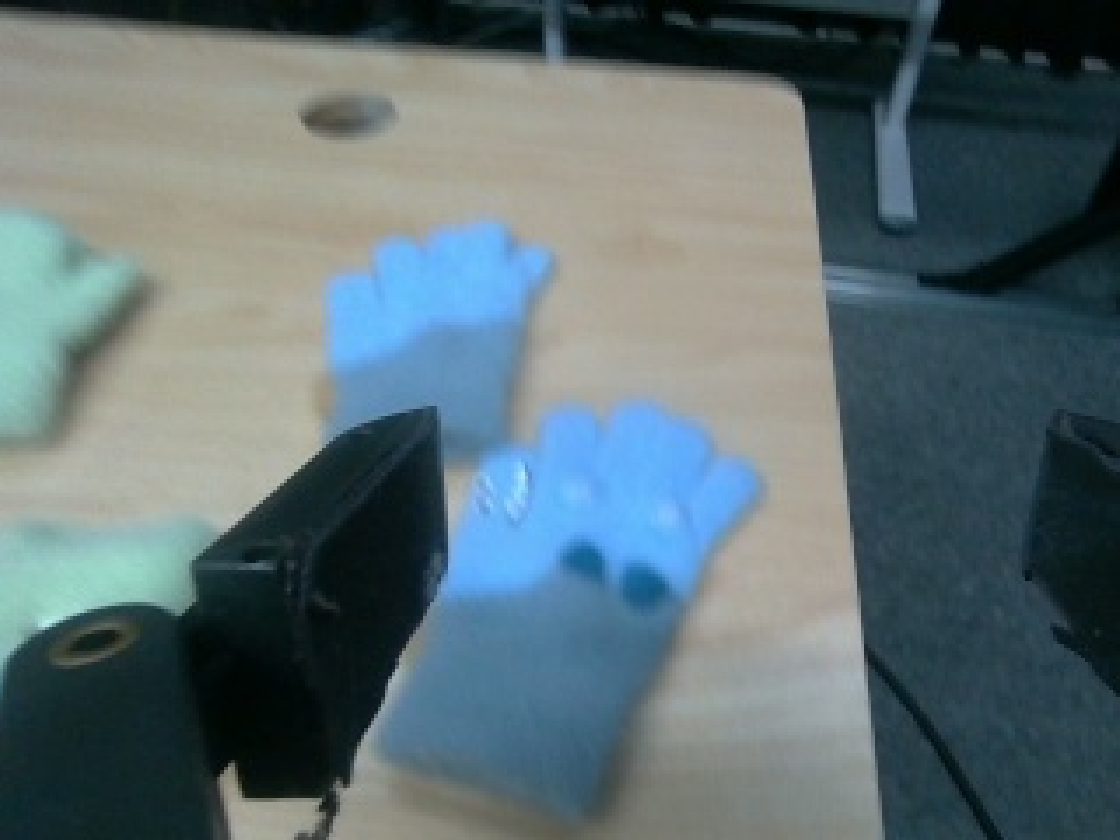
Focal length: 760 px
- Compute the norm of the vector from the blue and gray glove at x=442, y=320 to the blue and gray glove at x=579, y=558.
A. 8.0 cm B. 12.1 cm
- B
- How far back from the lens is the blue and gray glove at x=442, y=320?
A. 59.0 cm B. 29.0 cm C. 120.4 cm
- B
